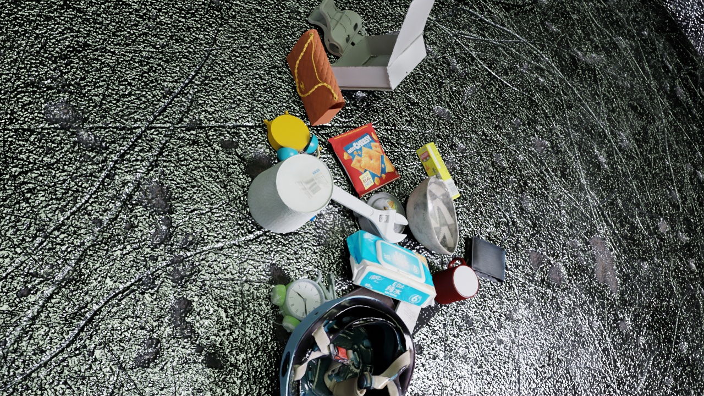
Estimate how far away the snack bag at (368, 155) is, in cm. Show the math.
Edges: (348, 131), (379, 187)
Actual size ≈ 14.4 cm
Size in pixels = √((379 − 348)² + (187 − 131)²) = 64 px
Focal length ≈ 500 px
Depth = focal length × actual size ÷ size in pixels = 500 × 14.4 ÷ 64 = 112.5 cm
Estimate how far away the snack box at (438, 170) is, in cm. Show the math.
Edges: (426, 144), (454, 199)
Actual size ≈ 15.0 cm
Size in pixels = √((454 − 426)² + (199 − 144)²) = 62 px
Depth = focal length × actual size ÷ size in pixels = 500 × 15.0 ÷ 62 = 121.0 cm
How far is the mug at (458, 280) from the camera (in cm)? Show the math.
Edges: (456, 257), (455, 301)
Actual size ≈ 9.8 cm
Size in pixels = √((456 − 455)² + (301 − 257)²) = 44 px
Depth = focal length × actual size ÷ size in pixels = 500 × 9.8 ÷ 44 = 111.4 cm
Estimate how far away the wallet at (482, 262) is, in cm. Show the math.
Edges: (466, 238), (503, 282)
Actual size ≈ 13.8 cm
Size in pixels = √((503 − 466)² + (282 − 238)²) = 57 px
Depth = focal length × actual size ÷ size in pixels = 500 × 13.8 ÷ 57 = 121.1 cm
